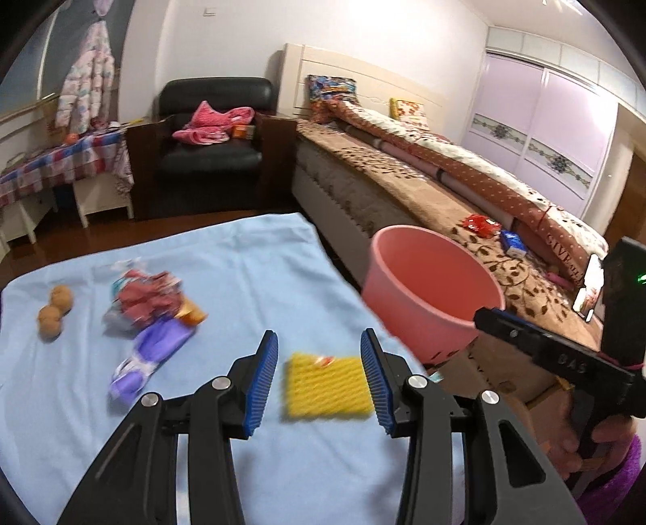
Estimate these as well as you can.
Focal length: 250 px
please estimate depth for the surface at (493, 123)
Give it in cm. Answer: 197.2 cm.
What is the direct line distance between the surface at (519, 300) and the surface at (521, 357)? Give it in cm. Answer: 11.9 cm.
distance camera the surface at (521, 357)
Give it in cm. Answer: 36.7 cm.
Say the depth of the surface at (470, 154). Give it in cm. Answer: 67.6 cm.
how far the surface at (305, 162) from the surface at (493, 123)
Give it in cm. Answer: 252.5 cm.
